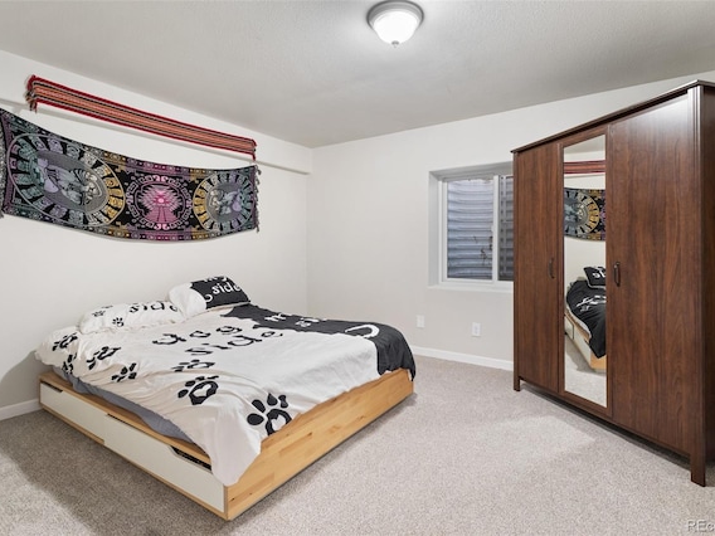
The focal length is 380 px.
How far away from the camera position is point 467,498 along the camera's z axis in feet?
5.43

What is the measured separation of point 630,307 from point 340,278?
294 centimetres

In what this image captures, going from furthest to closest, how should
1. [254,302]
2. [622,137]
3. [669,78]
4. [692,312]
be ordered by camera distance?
[254,302] > [669,78] > [622,137] > [692,312]

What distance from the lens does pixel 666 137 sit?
6.08 feet

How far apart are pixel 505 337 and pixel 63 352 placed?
10.8 feet

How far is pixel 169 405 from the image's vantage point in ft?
5.50

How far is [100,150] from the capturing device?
289 centimetres

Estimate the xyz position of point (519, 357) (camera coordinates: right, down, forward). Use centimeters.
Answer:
(124, 69, 288)

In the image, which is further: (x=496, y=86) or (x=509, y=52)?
(x=496, y=86)

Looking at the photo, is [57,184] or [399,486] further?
[57,184]

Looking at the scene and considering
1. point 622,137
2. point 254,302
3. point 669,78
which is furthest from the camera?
point 254,302

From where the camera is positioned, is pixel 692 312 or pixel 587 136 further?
pixel 587 136

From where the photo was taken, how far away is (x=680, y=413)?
1.80m

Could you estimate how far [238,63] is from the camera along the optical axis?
8.27 feet

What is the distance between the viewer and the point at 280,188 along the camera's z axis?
4363 millimetres

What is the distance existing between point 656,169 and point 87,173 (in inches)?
143

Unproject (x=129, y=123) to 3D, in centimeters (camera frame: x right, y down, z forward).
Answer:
(-178, -112, 300)

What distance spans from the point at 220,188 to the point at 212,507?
113 inches

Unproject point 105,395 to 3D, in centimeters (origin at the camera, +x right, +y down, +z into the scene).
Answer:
(-135, 69, 207)

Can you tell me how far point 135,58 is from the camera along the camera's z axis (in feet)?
8.13

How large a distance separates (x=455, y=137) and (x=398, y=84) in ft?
3.41

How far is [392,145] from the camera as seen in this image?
13.2 feet

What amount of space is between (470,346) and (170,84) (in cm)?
334
